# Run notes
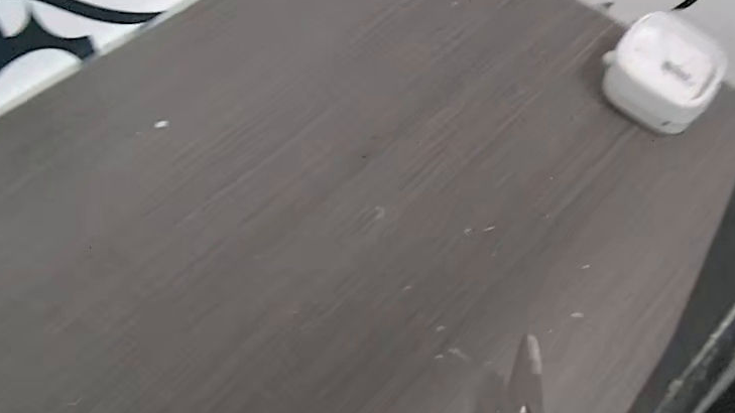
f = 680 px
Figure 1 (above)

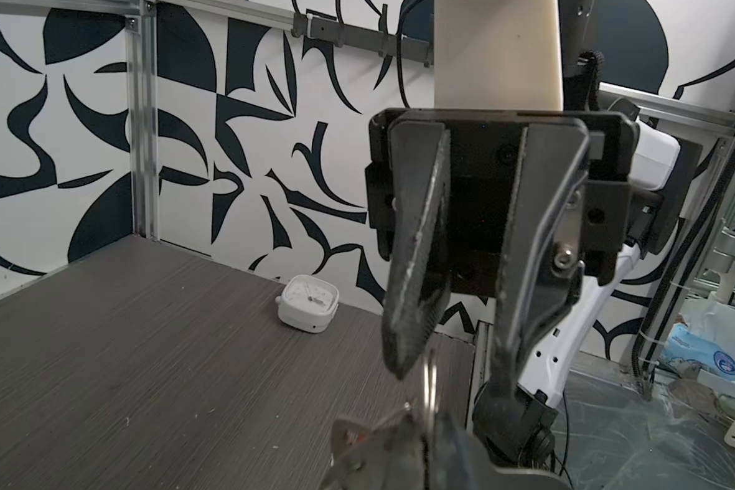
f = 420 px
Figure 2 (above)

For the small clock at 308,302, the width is 9.6 cm.
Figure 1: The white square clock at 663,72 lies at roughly 59.4 cm from the camera.
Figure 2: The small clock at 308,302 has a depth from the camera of 70.1 cm.
